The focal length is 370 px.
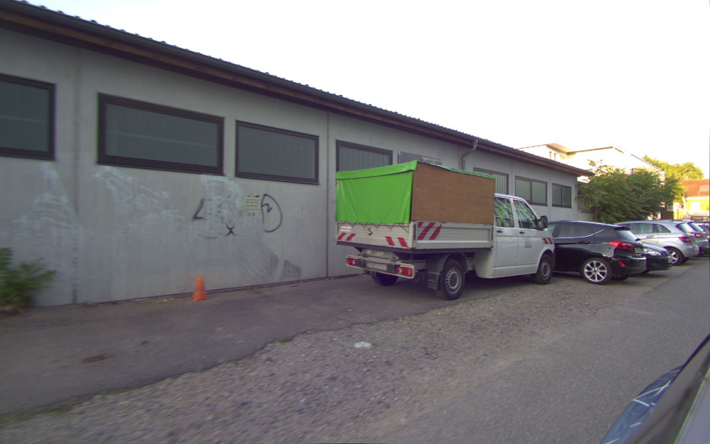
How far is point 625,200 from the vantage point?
18173 mm

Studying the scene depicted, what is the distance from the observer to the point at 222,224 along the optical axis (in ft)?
21.7

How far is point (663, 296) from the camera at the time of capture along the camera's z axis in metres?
7.08

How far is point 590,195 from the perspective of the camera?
1848 centimetres

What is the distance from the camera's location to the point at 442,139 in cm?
1094

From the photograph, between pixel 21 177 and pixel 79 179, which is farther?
pixel 79 179

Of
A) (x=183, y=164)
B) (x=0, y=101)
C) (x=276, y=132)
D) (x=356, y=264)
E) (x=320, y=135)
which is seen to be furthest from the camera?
(x=320, y=135)

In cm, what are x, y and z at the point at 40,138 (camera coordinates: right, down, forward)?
(-425, -104, 504)

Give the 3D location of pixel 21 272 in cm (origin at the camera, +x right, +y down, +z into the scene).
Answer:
(-431, 70, 482)

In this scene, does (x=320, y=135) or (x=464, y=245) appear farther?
(x=320, y=135)

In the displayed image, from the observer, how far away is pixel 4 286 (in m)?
4.73

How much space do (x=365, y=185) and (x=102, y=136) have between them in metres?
4.11

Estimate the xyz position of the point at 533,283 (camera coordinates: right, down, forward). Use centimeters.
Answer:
(405, 140, 812)

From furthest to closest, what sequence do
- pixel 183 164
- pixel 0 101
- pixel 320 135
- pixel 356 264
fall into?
pixel 320 135 > pixel 356 264 > pixel 183 164 > pixel 0 101

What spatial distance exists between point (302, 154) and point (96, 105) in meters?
3.61

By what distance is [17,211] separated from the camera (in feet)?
15.9

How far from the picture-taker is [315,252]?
26.1 feet

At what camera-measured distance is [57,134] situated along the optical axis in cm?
509

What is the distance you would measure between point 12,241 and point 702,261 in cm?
1982

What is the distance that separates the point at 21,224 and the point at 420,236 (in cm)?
547

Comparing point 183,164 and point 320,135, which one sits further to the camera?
point 320,135

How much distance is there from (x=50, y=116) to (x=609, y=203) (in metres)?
22.5

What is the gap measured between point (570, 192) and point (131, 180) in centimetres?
1857
